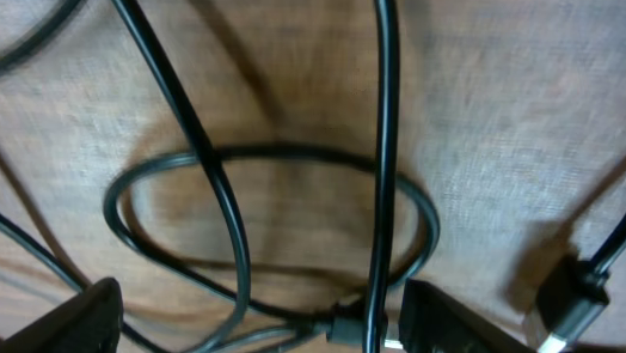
Give me the side offset to the plug near (x=572, y=298), measured from the fingertips. In mm, please. 74 right
